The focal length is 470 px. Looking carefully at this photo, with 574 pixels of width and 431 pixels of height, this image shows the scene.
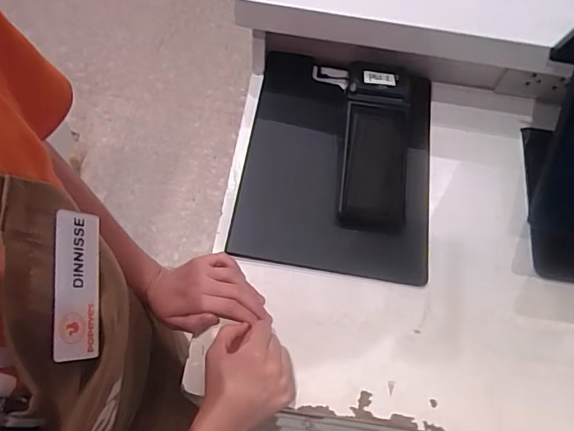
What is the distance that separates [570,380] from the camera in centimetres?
52.0

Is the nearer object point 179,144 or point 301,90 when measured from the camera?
point 301,90

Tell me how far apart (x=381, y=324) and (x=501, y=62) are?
35.0 centimetres

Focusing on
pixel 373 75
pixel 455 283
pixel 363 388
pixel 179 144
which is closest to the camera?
pixel 363 388

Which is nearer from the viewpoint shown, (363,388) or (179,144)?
(363,388)

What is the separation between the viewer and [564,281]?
56.8 cm

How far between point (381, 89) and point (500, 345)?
1.111ft

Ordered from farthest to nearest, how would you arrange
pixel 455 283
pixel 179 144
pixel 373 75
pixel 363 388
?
1. pixel 179 144
2. pixel 373 75
3. pixel 455 283
4. pixel 363 388

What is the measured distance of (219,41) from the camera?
172.9 centimetres

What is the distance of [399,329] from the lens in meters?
0.531

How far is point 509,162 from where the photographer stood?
0.644m

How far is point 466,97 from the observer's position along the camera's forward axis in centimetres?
71.2

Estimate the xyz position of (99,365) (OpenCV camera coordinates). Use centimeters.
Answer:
(-9.7, 7.8, 24.6)

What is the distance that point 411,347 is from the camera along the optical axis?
52.5cm

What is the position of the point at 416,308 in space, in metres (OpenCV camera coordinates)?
(0.148, 0.107, 0.541)

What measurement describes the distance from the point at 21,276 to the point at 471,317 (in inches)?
18.67

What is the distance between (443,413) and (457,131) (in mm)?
374

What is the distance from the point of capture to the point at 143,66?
5.538 ft

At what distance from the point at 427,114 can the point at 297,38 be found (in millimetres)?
212

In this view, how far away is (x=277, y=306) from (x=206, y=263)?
9.4 centimetres

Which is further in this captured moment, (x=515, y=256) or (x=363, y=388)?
(x=515, y=256)

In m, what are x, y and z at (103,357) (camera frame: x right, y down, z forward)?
(-0.096, 0.074, 0.248)

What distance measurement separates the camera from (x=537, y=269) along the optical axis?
0.570m
